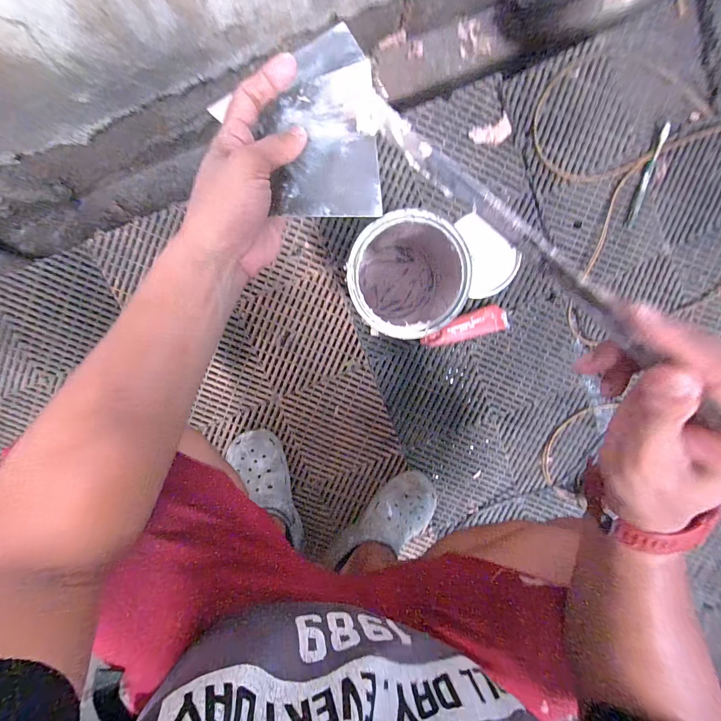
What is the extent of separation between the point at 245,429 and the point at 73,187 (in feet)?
2.192

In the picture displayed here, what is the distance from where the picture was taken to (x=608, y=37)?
0.557 m

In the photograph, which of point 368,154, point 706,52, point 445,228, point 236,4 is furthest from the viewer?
point 706,52

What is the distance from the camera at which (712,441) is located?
6.52 inches

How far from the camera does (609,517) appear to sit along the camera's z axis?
9.23 inches

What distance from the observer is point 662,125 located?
578mm

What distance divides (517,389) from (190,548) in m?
0.619

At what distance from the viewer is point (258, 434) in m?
0.633

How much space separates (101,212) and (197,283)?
2.672 ft

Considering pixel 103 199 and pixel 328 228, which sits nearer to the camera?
pixel 328 228

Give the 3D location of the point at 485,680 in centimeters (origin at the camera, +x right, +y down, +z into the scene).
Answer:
(10.0, 25.7, 26.3)

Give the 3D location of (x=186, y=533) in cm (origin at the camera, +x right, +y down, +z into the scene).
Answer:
(-17.4, 17.3, 32.7)

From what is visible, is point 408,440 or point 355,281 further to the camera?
point 408,440

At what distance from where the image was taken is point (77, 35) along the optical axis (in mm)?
429

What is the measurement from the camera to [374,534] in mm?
625

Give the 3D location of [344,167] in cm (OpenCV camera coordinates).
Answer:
(-1.3, -15.3, 26.0)

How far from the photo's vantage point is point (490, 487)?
2.316 feet

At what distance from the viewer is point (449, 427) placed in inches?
26.84

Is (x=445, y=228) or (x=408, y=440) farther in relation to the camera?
(x=408, y=440)

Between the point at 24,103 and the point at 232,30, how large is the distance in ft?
1.090

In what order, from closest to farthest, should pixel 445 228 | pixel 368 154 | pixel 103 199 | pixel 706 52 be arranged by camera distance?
pixel 368 154 → pixel 445 228 → pixel 706 52 → pixel 103 199

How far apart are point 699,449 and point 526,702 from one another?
369 mm

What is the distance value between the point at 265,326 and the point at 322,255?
174 mm
